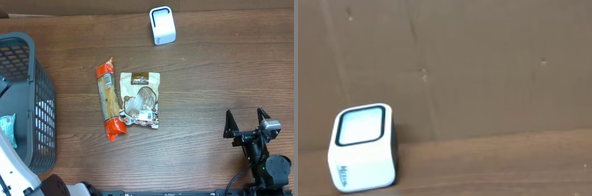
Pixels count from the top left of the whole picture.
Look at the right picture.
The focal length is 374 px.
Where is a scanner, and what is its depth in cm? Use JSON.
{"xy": [362, 147], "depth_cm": 51.6}
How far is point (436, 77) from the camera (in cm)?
61.0
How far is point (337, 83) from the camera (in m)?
0.642
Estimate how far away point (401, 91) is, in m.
0.631
